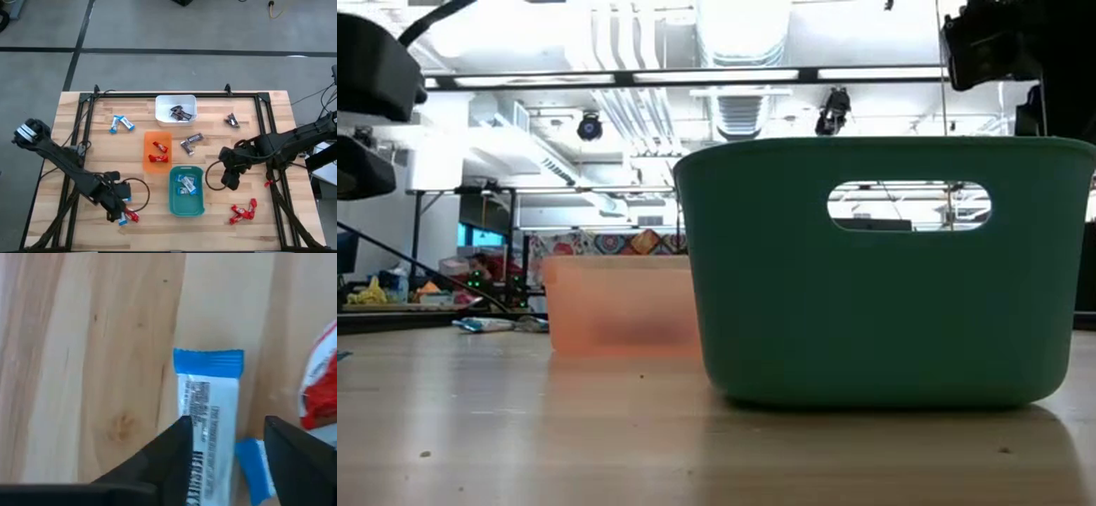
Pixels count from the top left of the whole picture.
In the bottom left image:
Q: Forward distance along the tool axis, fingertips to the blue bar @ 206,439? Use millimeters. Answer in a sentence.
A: For the fingertips to be even with the blue bar @ 206,439, the arm must advance 16 mm.
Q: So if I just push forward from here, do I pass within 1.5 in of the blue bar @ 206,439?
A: yes
